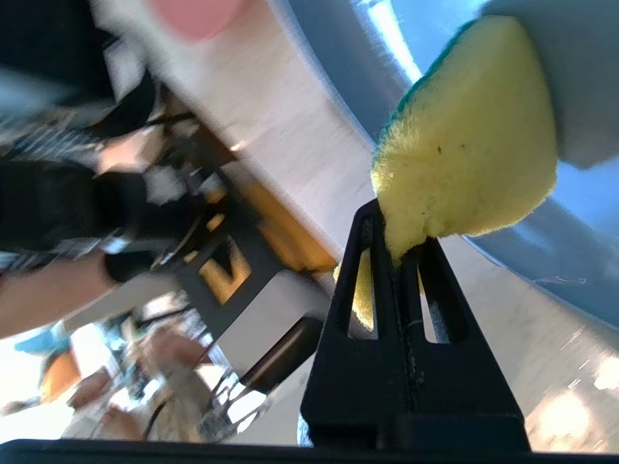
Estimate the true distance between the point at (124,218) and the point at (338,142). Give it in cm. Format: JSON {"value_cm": 23.0}
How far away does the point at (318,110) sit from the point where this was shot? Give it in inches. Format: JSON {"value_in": 12.6}
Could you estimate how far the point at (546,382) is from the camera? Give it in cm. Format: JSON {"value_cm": 23.5}
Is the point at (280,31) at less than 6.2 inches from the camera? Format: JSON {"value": false}
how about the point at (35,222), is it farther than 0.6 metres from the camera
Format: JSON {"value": false}
